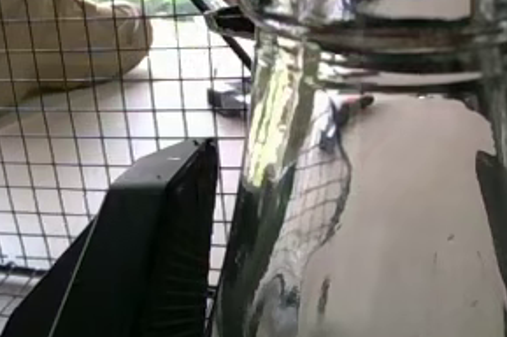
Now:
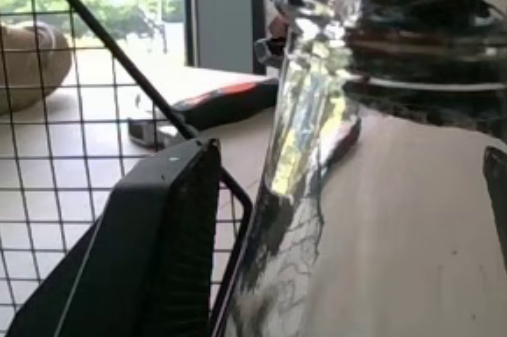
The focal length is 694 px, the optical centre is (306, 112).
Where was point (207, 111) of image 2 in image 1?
hidden
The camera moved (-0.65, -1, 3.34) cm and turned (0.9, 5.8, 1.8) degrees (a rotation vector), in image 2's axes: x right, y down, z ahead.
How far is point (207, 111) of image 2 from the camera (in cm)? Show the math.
In image 1: hidden, so can't triangulate
Depth by eye ≈ 53.0 cm
